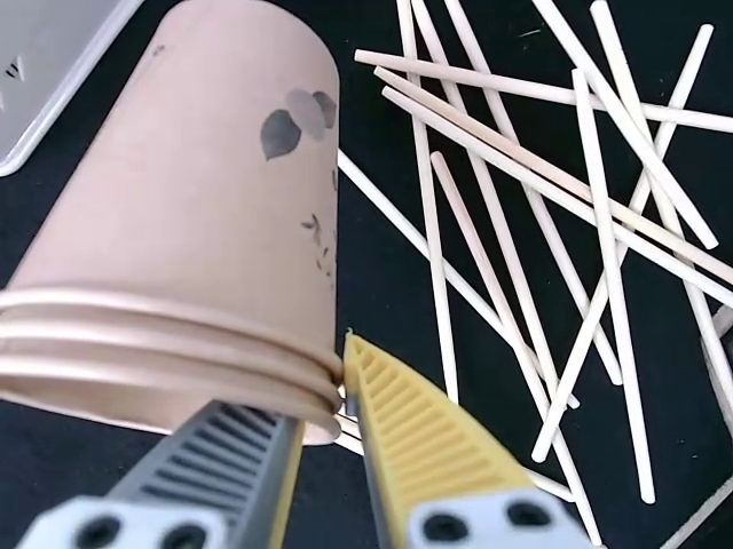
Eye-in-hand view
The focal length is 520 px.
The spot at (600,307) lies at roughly 22.6 centimetres from the camera.
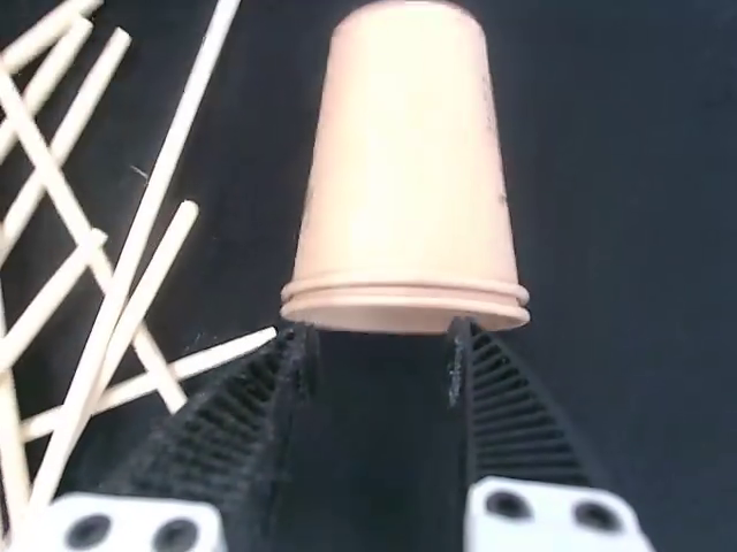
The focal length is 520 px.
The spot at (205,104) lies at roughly 18.6 centimetres from the camera.
